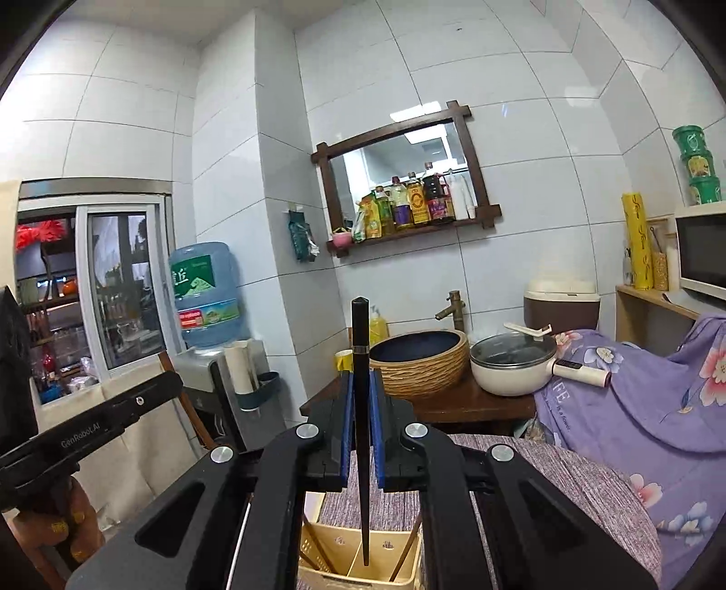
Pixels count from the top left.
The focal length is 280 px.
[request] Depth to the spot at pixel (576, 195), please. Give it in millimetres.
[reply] 829 millimetres
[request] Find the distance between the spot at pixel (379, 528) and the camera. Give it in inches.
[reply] 14.5 inches
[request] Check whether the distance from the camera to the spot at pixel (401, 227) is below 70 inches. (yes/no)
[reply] Yes
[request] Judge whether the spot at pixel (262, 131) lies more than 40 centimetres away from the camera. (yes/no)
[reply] Yes
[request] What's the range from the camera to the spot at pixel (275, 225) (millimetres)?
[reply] 979 millimetres
